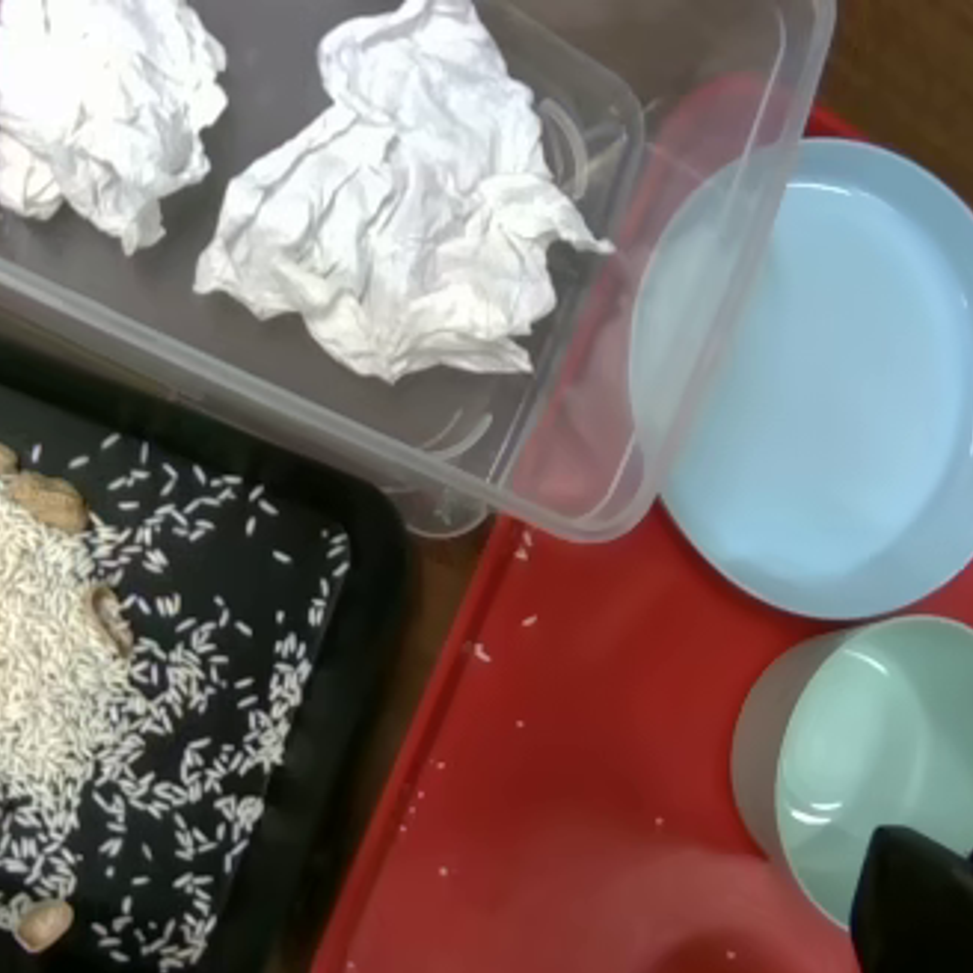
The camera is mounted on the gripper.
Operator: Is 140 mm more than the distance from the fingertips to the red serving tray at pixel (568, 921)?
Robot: Nope.
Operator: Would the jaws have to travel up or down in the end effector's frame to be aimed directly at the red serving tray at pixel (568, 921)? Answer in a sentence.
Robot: For pointing at the red serving tray at pixel (568, 921), the required vertical shift in gripper coordinates is down.
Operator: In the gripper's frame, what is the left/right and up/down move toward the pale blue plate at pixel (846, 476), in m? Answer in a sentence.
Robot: The alignment correction needed for the pale blue plate at pixel (846, 476) in the gripper's own frame is 0.185 m to the right and 0.078 m down.
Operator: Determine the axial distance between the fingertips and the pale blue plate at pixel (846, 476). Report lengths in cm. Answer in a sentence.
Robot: The fingertips would come level with the pale blue plate at pixel (846, 476) after a forward move of 29.3 cm.
